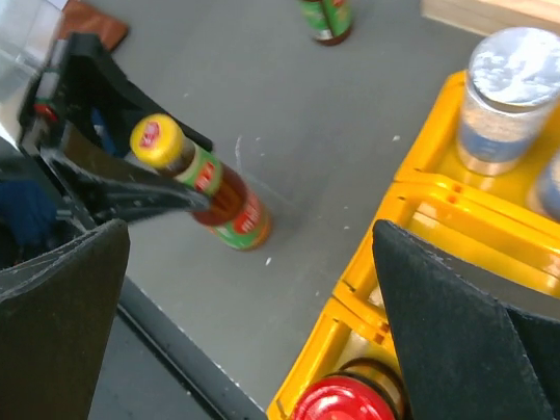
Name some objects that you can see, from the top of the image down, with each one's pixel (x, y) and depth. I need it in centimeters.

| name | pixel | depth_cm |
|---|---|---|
| yellow plastic crate | [338, 336] | 35.4 |
| jar with red lid | [365, 388] | 24.7 |

